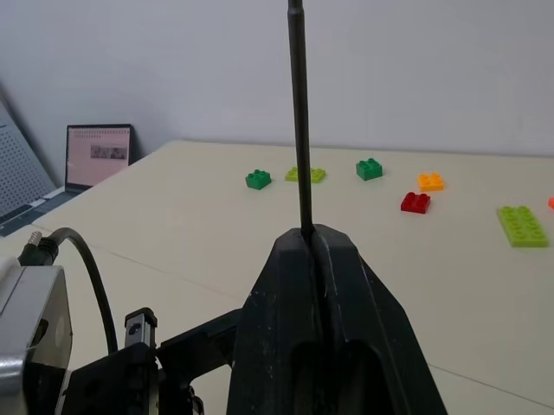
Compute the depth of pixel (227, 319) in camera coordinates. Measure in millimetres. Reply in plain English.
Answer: Looks like 159 millimeters.
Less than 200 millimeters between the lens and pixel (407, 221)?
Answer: No.
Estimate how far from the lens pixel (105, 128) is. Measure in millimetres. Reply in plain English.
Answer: Maybe 1013 millimeters.
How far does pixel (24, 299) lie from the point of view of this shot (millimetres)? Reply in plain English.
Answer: About 97 millimeters.
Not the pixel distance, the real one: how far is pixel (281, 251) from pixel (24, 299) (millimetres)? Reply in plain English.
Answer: Roughly 78 millimeters in a straight line.
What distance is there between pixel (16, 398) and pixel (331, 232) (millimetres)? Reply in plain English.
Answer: My estimate is 87 millimeters.
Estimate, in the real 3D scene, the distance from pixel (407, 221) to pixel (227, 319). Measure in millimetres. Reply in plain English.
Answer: I get 347 millimeters.
